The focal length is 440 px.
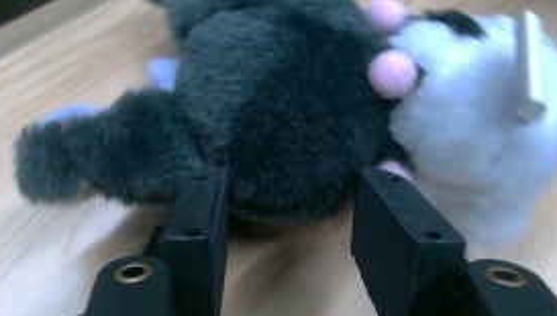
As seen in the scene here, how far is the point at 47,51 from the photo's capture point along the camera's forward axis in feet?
0.505

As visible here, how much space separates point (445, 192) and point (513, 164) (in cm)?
1.8

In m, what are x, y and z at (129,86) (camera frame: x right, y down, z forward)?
(-0.051, -0.024, 0.150)

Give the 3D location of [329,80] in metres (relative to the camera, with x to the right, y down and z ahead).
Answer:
(0.012, -0.019, 0.110)

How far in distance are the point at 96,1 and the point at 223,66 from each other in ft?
0.335

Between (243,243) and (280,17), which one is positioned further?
(243,243)

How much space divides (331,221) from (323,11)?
2.34 inches

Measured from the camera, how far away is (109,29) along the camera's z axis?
164mm

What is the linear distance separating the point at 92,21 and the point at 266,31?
3.71 inches

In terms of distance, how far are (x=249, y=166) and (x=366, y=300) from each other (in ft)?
0.169

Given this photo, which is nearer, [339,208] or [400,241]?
[400,241]

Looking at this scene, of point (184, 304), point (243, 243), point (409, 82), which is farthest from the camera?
point (243, 243)

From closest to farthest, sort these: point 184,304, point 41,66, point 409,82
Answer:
point 184,304
point 409,82
point 41,66

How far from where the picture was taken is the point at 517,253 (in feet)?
0.434

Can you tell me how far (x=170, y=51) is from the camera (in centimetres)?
16.2

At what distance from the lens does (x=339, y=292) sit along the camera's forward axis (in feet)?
0.392

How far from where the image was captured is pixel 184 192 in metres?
0.083

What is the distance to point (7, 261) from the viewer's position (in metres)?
0.111

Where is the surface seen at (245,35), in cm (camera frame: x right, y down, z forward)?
(-0.7, -2.7, 10.0)

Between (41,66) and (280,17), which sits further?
(41,66)

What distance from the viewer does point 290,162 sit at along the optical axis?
0.099 m

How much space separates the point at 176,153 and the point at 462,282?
0.060 meters

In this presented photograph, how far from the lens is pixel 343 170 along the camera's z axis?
0.098m
